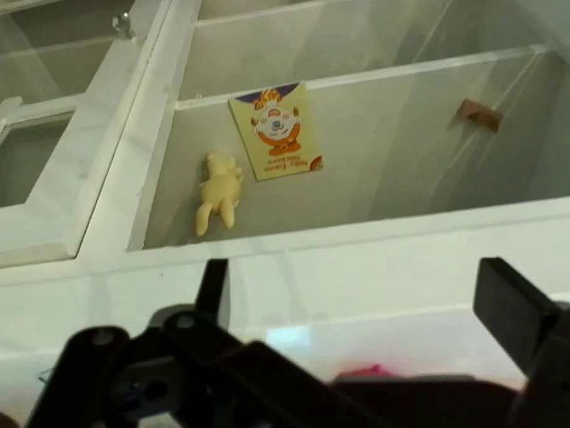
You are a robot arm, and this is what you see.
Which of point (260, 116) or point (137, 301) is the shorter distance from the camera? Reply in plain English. In this photo, of point (260, 116) and point (137, 301), the one closer to the camera is point (137, 301).
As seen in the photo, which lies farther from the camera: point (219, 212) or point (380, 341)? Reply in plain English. Checking point (219, 212) against point (380, 341), the farther from the camera turns out to be point (219, 212).
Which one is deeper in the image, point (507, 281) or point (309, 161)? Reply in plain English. Comparing point (309, 161) with point (507, 281), the object at greater depth is point (309, 161).
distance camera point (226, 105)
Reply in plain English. Seen from the camera, point (226, 105) lies at a depth of 63 centimeters.
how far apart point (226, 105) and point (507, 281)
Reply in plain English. The actual distance between point (226, 105) and point (507, 281) is close to 54 centimeters.
